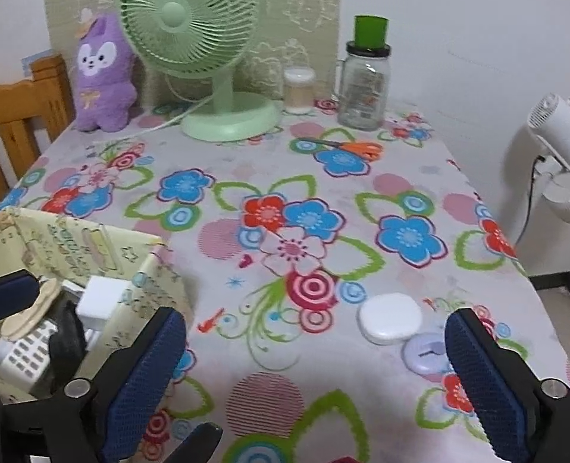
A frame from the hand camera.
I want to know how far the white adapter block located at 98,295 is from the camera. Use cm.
About 25.6 cm.

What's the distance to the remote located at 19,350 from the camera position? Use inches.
Looks like 9.7 in.

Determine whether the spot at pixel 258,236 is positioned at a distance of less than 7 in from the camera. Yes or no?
no

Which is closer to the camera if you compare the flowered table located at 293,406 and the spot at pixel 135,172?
The nearer one is the flowered table located at 293,406.

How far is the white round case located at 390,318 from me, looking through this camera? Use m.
About 0.292 m from the camera.

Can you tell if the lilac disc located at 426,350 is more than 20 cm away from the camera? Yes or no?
yes

